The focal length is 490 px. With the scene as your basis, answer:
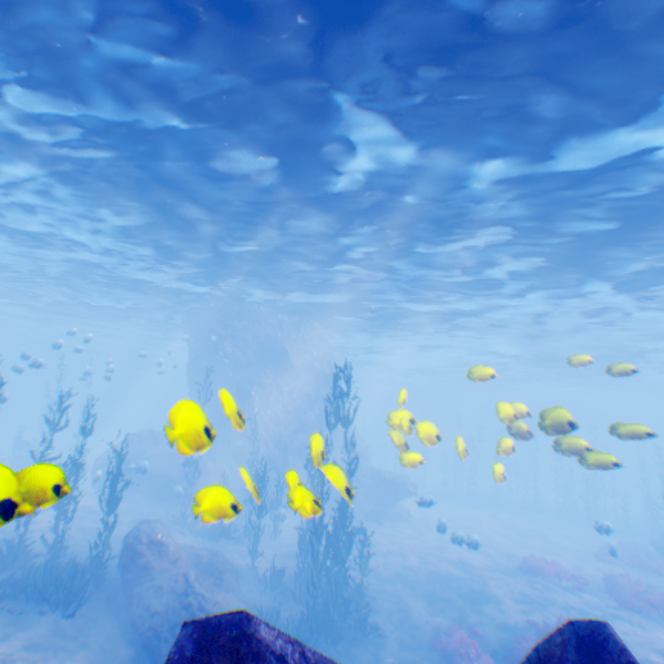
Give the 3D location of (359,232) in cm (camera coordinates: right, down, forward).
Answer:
(101, -399, 1907)

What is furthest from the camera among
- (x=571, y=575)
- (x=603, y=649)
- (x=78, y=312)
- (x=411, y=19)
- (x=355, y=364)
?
(x=355, y=364)

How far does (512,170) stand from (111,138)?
11512 mm

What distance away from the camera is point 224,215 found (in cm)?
1826

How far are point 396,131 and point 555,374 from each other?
4736cm

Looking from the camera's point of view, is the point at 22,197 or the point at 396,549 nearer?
the point at 22,197

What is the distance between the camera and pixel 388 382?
80118 mm

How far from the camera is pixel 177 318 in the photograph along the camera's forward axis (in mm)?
40902

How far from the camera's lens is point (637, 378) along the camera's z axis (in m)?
50.6

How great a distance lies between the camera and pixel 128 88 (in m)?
10.9

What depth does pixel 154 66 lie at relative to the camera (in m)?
10.1

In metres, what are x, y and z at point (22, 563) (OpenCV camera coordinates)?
(-9.71, 7.14, 15.25)

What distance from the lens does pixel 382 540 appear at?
88.5ft

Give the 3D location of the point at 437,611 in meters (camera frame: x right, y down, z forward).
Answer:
(3.63, 9.82, 19.31)

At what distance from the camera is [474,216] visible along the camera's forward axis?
55.9 ft

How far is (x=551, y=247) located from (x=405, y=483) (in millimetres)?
18356

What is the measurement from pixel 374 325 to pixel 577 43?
28150mm

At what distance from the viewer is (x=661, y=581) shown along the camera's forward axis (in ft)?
85.9

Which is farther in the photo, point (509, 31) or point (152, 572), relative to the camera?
point (152, 572)

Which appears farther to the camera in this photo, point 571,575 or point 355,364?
point 355,364

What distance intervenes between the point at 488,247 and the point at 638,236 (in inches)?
190

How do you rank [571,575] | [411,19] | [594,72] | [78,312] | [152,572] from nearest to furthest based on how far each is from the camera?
[411,19], [594,72], [152,572], [571,575], [78,312]

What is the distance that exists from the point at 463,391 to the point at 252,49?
3078 inches
